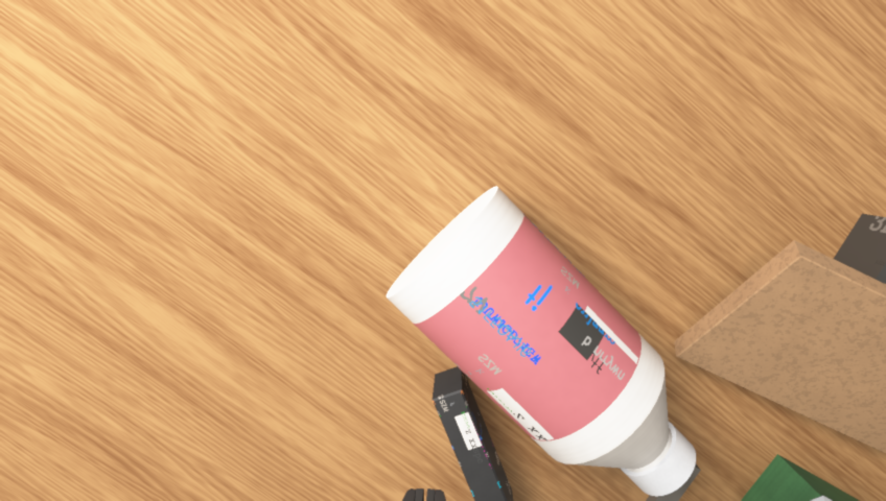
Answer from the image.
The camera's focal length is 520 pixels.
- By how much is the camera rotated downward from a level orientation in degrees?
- 79 deg
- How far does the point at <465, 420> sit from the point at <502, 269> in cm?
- 8.5 cm
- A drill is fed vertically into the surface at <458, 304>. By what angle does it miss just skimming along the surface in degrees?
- 77 deg
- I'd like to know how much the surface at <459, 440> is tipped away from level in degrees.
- 0 deg
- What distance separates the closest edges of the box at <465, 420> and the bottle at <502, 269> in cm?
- 1.0 cm
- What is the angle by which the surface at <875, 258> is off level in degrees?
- 90 deg
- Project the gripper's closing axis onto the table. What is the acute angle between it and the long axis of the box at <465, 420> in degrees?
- 69 deg
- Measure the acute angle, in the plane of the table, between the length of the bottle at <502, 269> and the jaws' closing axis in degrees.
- 45 deg
